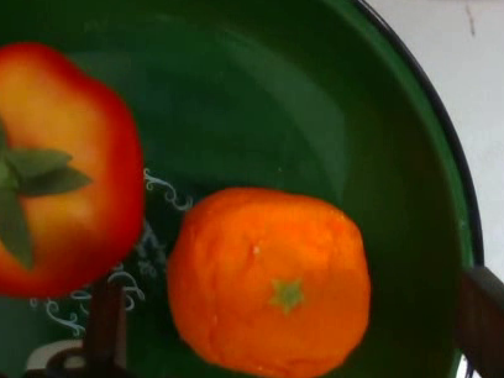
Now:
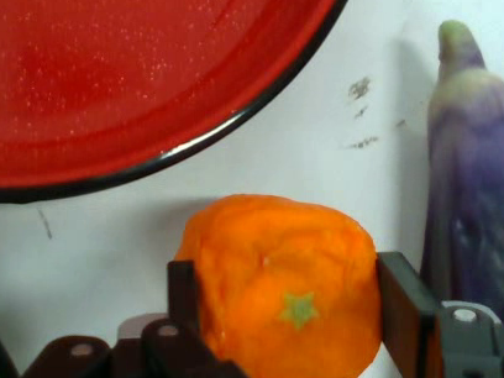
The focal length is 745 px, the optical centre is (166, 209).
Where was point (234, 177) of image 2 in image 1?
out of view
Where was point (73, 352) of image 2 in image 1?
on the gripper
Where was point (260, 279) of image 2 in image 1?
moved
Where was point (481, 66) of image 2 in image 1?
out of view
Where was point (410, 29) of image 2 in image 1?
out of view
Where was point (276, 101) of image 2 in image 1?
out of view
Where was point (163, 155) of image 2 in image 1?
out of view
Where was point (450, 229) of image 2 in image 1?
out of view
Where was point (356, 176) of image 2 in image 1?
out of view
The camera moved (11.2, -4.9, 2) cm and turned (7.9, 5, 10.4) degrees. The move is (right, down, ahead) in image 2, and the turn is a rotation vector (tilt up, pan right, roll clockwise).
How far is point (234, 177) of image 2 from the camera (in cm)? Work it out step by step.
Same point in image 1: out of view, so can't triangulate
Depth by eye: about 25.8 cm
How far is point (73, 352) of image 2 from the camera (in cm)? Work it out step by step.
Same point in image 1: it moves with the camera, so can't triangulate
Depth by eye: about 13.9 cm
